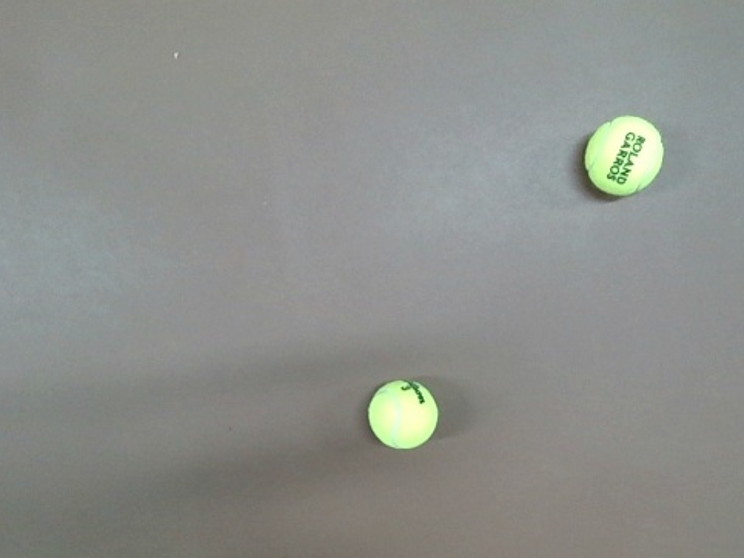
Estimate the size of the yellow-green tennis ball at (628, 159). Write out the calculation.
Actual size ≈ 6.6 cm
Endpoints: (598, 129), (651, 182)
Size in pixels = sqrt((651 - 598)^2 + (182 - 129)^2) = 75 px
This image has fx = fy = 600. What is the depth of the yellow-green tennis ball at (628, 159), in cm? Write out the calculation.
Depth = focal length * actual size / size in pixels = 600 * 6.6 / 75 = 52.8 cm
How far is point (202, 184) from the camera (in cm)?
58.8
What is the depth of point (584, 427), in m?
0.631
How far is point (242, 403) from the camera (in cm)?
63.0
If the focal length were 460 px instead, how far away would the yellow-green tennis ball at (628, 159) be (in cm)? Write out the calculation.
Depth = focal length * actual size / size in pixels = 460 * 6.6 / 75 = 40.5 cm
